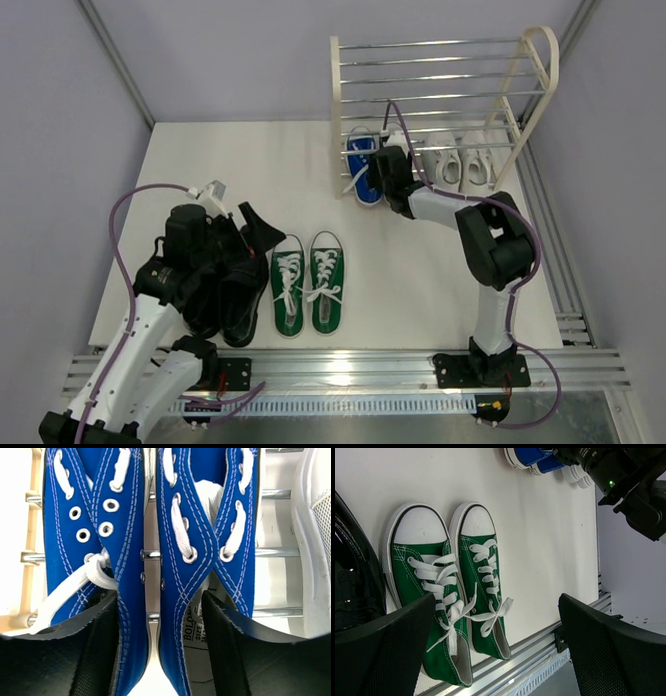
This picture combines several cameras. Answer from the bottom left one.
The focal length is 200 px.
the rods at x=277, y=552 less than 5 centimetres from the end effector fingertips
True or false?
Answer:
False
